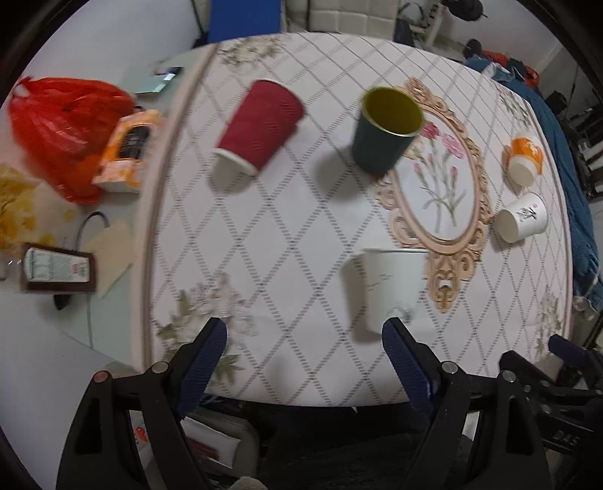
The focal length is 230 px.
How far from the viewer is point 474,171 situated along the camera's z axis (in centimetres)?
28.5

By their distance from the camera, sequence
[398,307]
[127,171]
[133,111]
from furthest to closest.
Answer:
[133,111], [127,171], [398,307]

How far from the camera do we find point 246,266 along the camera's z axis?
0.280 metres

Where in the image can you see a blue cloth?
[565, 158]

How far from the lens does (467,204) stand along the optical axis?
279 millimetres

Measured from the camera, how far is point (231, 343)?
0.269 meters

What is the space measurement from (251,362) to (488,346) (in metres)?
0.352

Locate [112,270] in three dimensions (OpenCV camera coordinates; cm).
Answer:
(-31.5, 2.4, 28.8)

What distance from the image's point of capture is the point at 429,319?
0.264 metres

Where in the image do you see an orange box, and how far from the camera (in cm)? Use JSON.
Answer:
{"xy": [130, 151], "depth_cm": 25.3}

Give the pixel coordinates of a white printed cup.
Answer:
(522, 219)

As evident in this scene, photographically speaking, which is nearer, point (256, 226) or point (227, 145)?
point (227, 145)

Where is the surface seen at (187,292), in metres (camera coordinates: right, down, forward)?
(-0.153, 0.049, 0.279)

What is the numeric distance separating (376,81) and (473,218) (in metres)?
0.283

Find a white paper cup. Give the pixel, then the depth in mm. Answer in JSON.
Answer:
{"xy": [390, 288], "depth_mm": 215}

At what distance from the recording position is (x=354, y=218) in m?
0.282

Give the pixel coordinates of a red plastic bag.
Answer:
(64, 128)

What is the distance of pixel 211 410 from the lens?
56.9cm

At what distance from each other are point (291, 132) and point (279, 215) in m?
0.115

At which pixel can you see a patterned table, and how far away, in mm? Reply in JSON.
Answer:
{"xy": [286, 241], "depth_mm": 282}

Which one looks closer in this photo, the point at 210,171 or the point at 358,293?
the point at 358,293

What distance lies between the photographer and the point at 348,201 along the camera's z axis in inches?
11.21

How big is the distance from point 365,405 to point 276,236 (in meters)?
0.251
